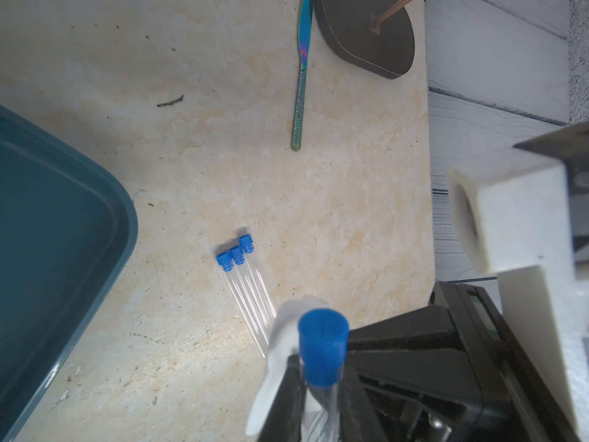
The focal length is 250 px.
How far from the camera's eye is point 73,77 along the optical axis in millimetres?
238

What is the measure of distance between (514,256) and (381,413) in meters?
0.083

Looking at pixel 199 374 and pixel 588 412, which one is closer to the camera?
pixel 588 412

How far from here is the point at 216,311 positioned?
0.304 m

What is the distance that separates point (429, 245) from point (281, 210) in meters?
0.405

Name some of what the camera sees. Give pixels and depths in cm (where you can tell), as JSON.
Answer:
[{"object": "white cloth", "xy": [280, 344]}, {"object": "teal-handled knife", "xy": [302, 84], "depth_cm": 36.1}]

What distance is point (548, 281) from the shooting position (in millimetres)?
57

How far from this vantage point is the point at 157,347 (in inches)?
10.71

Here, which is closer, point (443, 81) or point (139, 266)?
point (139, 266)

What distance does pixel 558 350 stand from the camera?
2.48 inches

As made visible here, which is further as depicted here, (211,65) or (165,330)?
(211,65)

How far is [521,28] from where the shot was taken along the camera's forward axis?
451 mm

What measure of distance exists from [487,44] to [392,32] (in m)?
0.222

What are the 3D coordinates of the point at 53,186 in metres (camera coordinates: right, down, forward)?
(-0.204, -0.026, 0.228)

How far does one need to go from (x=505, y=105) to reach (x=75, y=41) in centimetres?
66.7

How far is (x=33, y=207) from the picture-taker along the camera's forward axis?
222mm

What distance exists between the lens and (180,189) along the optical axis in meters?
0.283

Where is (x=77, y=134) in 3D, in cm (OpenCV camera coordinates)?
(-19.1, -7.1, 23.9)
